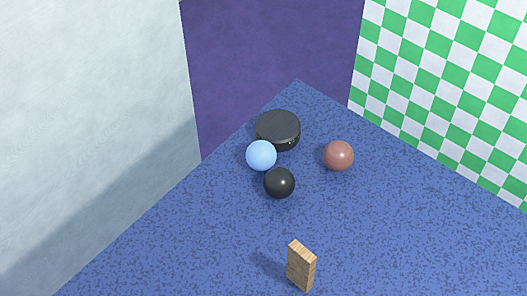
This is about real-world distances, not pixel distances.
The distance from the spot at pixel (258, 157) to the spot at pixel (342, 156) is 147mm.
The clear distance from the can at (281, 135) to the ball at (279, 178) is 58mm.
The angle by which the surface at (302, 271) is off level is 90 degrees.
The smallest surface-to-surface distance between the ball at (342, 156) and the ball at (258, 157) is 84mm.
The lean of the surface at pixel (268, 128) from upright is 90 degrees.
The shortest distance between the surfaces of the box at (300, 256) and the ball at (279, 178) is 125mm.
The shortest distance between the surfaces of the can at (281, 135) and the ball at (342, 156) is 58mm.
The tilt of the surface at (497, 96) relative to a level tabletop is 90 degrees.
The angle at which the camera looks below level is 52 degrees.
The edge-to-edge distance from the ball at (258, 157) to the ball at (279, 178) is 12mm.
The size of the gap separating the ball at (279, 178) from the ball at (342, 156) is 68mm.
